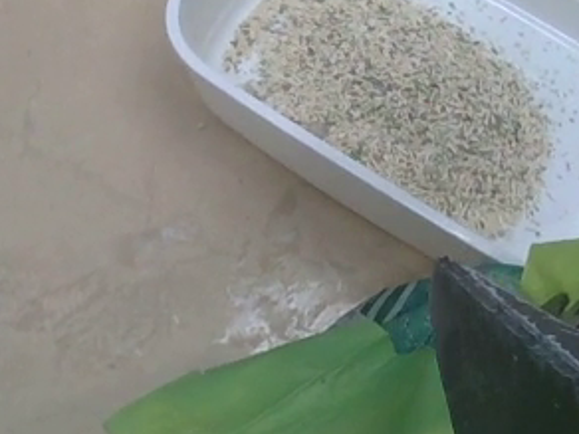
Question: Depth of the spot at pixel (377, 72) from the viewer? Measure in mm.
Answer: That's 557 millimetres.

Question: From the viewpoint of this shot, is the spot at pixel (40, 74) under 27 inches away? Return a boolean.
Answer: true

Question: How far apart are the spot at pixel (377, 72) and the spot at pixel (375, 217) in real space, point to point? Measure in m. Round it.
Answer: roughly 0.12 metres

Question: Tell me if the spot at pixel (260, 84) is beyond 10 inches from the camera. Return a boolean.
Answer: true

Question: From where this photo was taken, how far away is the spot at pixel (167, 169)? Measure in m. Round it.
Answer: About 0.52 metres from the camera.

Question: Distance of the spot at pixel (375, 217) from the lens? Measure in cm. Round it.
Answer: It's 50 centimetres away.

